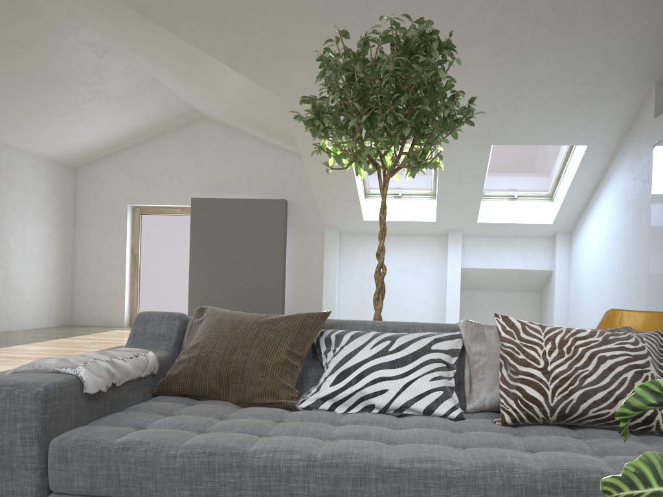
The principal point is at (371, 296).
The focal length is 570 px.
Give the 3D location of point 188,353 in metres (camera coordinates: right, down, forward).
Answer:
(-0.65, 0.20, 2.03)

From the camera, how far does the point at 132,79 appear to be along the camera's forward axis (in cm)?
794

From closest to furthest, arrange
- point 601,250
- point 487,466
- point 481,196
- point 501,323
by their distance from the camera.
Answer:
point 487,466, point 501,323, point 601,250, point 481,196

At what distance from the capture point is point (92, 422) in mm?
1640

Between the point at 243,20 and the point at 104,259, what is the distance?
21.1 ft

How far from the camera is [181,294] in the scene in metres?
10.2

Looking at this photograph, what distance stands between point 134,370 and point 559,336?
136 centimetres

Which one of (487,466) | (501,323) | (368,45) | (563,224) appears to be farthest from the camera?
(563,224)

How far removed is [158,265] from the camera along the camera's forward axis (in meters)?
10.2

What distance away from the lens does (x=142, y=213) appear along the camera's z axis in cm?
1023

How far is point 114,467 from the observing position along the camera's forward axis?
4.70 ft

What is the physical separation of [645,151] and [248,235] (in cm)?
613

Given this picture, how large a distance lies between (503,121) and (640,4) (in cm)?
174

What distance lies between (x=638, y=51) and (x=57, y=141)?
323 inches

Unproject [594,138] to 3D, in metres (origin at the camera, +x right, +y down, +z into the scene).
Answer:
(2.44, -1.73, 6.28)

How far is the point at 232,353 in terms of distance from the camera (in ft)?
6.45

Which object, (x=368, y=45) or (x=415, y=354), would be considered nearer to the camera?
(x=415, y=354)

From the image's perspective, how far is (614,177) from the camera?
6.52 meters

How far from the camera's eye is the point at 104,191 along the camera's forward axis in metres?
10.1

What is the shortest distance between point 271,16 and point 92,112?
4.70m

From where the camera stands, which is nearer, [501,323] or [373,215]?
[501,323]

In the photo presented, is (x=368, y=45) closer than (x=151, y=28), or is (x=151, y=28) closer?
(x=368, y=45)

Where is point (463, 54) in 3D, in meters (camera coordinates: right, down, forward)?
(0.84, -2.22, 5.27)
